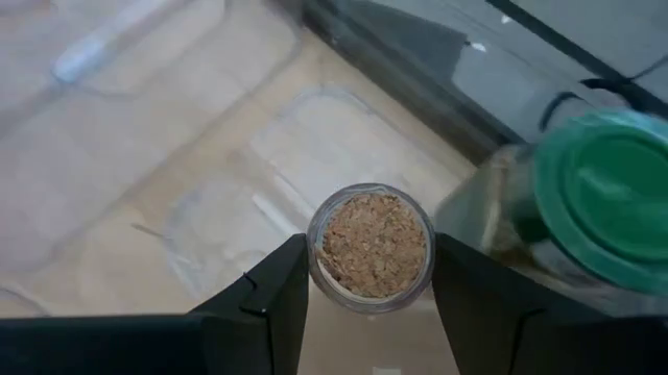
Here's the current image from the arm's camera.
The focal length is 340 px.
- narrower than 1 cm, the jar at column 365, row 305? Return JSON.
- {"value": false}
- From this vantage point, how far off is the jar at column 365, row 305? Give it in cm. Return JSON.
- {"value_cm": 9.0}
